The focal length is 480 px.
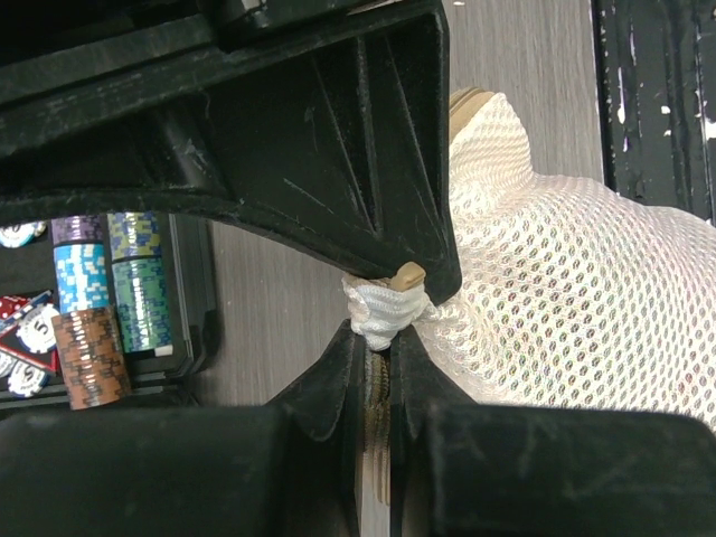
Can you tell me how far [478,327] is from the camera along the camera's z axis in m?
0.147

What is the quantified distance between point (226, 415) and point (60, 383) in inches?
17.49

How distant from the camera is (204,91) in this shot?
87 millimetres

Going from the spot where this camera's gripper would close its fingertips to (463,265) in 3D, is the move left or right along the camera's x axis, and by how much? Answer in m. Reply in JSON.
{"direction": "right", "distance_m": 0.028}

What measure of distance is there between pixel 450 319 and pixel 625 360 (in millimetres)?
68

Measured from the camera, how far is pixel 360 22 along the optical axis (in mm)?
91

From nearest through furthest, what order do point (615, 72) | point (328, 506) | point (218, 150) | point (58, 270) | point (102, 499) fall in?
point (102, 499), point (328, 506), point (218, 150), point (615, 72), point (58, 270)

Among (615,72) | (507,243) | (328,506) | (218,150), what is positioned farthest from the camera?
(615,72)

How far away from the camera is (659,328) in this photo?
0.165 m

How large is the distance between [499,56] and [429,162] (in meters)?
0.290

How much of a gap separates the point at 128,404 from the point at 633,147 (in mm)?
420

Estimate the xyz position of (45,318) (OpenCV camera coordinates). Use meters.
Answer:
(-0.252, 0.040, 0.401)

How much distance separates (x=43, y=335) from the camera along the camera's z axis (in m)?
0.398

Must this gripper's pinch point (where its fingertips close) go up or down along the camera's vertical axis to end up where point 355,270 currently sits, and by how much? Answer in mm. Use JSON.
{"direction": "up", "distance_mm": 18}

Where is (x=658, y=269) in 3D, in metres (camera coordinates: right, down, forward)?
(0.111, 0.000, 0.172)

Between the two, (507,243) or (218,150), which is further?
(507,243)

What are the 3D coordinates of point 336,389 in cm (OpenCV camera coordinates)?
(-0.4, 2.2, 8.8)

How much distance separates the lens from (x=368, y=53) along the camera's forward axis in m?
0.103

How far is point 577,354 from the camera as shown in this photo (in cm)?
15.6

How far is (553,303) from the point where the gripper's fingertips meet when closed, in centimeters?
6.0

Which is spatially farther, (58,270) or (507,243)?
(58,270)

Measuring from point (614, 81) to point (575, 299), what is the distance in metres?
0.259

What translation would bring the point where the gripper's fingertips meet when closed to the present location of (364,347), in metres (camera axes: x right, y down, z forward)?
(-0.004, 0.000, -0.034)

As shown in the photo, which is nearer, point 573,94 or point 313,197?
point 313,197

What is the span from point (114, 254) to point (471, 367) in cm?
31.8

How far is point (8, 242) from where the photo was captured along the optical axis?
0.420m

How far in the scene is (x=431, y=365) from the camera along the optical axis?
0.103 m
